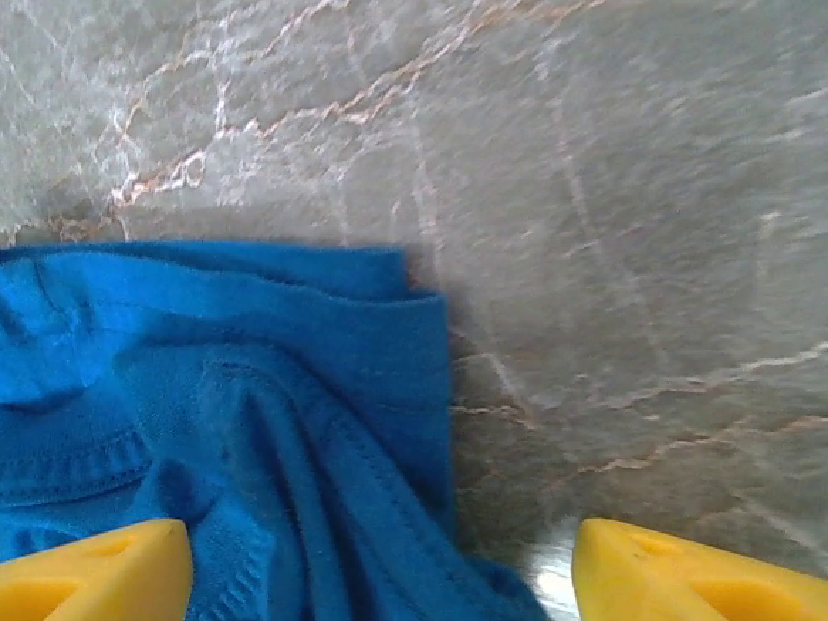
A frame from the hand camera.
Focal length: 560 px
### gap between jaw tips and the blue t-shirt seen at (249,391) (centimetres)? Just the number.
3.6

